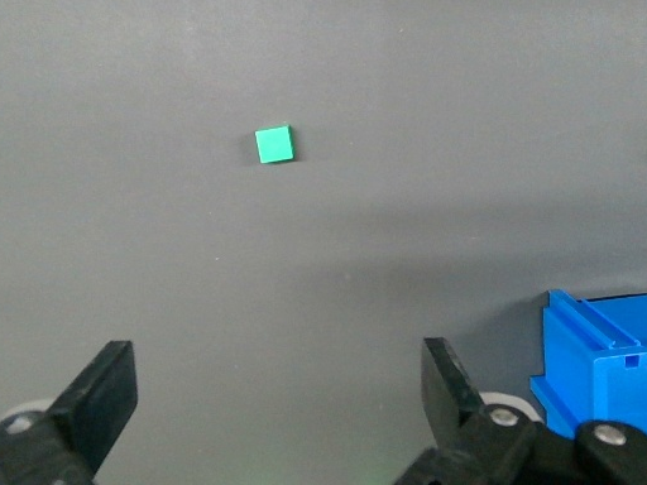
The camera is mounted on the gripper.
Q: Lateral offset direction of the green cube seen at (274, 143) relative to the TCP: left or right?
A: Left.
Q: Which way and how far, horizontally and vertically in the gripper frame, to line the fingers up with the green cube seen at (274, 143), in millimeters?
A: Left by 31 millimeters / up by 77 millimeters.
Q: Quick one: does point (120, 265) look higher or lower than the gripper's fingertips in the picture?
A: Higher.
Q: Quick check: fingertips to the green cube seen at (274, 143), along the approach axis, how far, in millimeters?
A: Approximately 389 millimeters.
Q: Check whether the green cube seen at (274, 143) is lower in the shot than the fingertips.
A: No.
